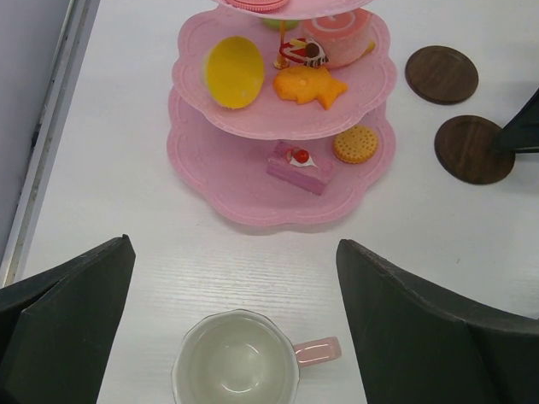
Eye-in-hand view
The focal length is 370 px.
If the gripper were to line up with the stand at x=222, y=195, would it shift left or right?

left

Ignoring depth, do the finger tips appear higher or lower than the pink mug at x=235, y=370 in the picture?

higher

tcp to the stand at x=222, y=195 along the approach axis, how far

179 mm

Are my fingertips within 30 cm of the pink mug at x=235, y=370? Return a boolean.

true

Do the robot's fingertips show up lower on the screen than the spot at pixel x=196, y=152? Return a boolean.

true

